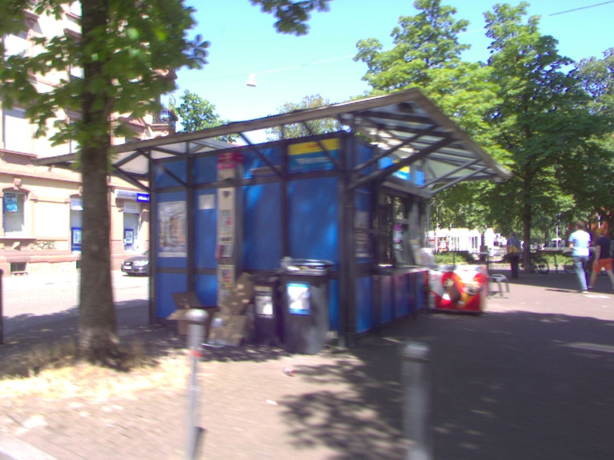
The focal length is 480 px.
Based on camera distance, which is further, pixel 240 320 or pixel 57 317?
pixel 57 317

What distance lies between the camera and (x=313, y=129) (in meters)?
5.26

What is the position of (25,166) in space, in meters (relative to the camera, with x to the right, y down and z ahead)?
(-13.12, -2.85, 21.22)

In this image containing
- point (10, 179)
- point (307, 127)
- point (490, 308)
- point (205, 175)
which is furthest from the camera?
point (10, 179)

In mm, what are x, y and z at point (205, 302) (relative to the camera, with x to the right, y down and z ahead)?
(-1566, 1085, 7220)

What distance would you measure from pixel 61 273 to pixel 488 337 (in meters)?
20.8

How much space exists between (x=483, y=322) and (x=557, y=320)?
1.40 meters

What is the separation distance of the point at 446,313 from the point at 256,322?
463 cm

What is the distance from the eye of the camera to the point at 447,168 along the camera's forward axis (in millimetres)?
9824

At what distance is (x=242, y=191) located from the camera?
683 centimetres

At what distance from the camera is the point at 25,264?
2110 centimetres

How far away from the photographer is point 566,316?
9142 millimetres

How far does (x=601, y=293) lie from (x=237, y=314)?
38.9ft

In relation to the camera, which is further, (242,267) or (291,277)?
(242,267)

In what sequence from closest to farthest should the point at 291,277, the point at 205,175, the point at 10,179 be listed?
the point at 291,277 < the point at 205,175 < the point at 10,179

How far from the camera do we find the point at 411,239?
27.4ft

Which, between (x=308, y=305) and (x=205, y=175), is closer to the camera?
(x=308, y=305)

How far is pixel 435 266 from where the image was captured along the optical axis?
350 inches

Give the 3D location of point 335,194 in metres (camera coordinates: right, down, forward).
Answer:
(0.35, -0.44, 6.23)

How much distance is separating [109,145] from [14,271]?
767 inches

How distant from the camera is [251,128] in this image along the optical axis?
5330 millimetres

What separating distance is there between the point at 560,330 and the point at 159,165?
665 centimetres

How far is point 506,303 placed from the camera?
11180mm
